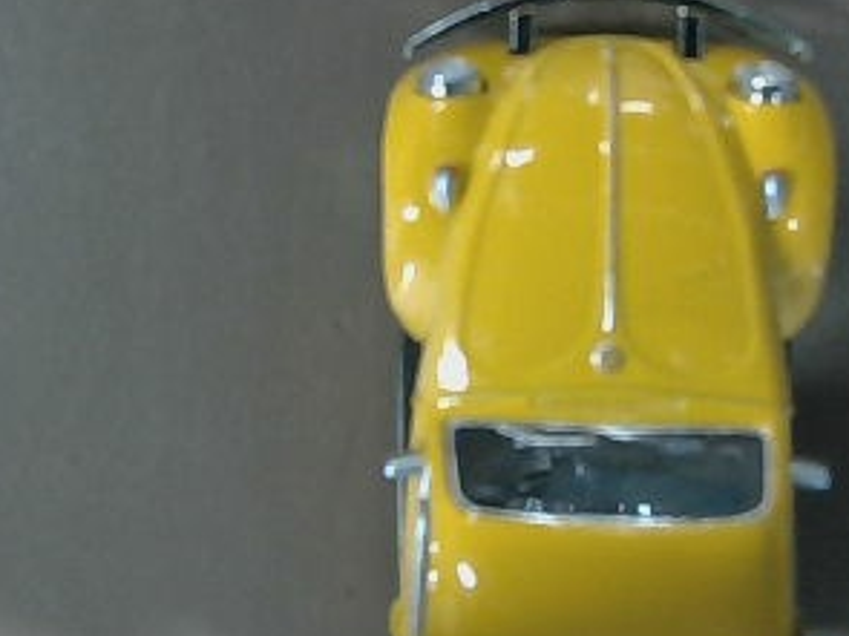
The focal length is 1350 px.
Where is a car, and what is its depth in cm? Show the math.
Pixel: (608, 151)
Edges: (392, 463), (790, 463)
Size in the image = 790 − 392 = 398 px
Actual size ≈ 4.0 cm
Depth = focal length × actual size / size in the image = 1350 × 4.0 / 398 = 13.6 cm
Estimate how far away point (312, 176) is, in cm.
16.7
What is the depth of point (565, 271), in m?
0.134
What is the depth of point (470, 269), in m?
0.136
